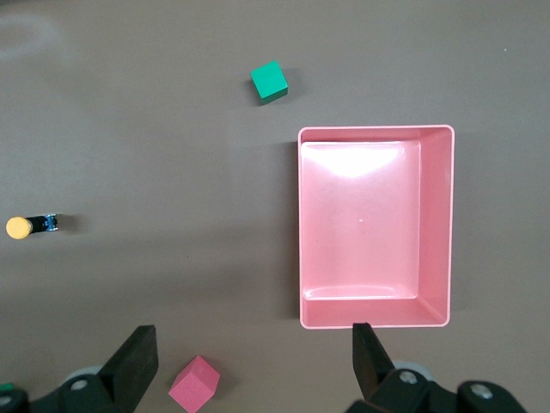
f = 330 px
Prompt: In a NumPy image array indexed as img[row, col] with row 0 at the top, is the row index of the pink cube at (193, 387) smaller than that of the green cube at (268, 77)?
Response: No.

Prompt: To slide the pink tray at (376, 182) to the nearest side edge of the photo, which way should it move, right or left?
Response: Right.

